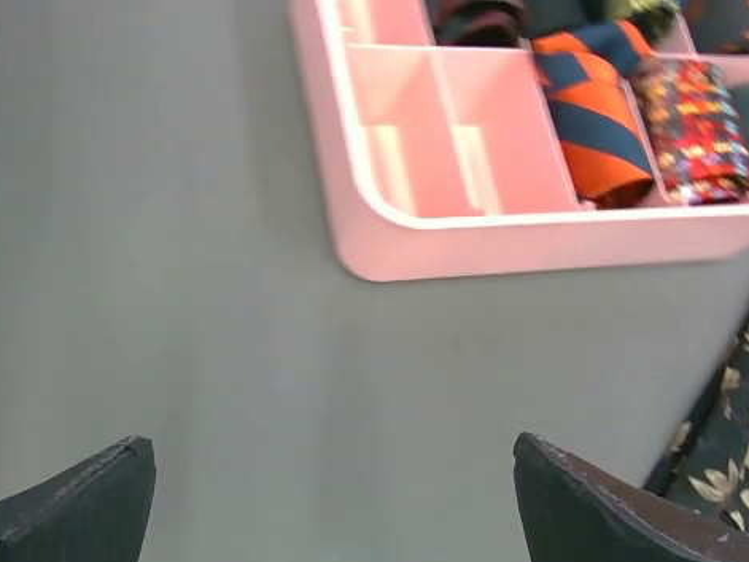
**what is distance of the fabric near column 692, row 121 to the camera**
34 cm

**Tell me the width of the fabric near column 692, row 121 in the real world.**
5 cm

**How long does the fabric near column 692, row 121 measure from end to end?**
8 cm

